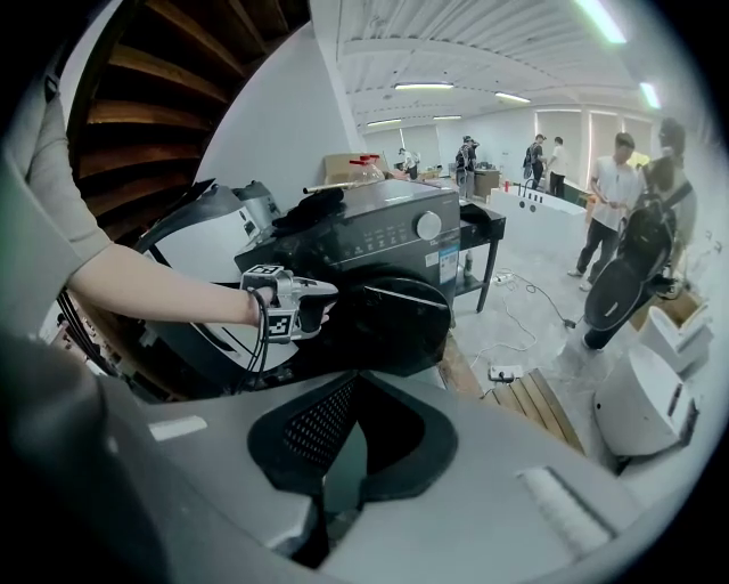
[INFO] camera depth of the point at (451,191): 351 millimetres
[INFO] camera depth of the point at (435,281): 472 millimetres
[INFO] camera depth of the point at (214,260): 506 millimetres
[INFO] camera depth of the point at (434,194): 349 millimetres
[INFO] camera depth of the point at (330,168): 1321 millimetres
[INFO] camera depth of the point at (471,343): 1128 millimetres
